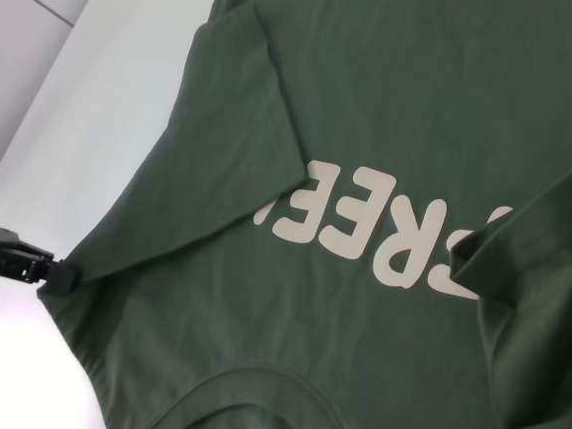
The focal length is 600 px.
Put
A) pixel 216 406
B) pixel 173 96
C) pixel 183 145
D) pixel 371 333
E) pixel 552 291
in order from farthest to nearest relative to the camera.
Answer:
pixel 173 96
pixel 183 145
pixel 216 406
pixel 371 333
pixel 552 291

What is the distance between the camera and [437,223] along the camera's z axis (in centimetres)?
30.3

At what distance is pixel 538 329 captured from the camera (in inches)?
8.83

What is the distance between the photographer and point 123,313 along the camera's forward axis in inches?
17.74

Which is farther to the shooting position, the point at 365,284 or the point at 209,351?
the point at 209,351

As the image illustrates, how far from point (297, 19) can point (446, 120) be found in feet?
0.595

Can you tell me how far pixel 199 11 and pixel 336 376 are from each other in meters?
0.400

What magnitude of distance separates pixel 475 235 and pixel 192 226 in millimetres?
233

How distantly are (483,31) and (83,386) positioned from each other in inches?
14.79

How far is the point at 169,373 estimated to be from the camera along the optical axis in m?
0.392

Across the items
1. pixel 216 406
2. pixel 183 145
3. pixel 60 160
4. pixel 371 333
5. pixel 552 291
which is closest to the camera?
pixel 552 291

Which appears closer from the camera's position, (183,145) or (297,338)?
(297,338)

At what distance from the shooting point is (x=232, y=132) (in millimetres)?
453

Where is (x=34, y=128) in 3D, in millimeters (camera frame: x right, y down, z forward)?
(-299, -102, 724)

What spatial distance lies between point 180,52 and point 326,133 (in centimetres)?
24.5

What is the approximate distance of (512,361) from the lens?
229mm

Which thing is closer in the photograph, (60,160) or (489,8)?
(489,8)

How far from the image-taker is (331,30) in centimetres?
42.4

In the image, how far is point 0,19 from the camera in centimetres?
74.7

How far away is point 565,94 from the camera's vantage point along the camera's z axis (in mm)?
285

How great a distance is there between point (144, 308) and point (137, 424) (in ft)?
0.268

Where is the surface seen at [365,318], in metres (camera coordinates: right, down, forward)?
(0.041, 0.054, 0.309)

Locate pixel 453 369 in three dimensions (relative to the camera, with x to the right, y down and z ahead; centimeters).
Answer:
(7.5, 6.9, 26.7)
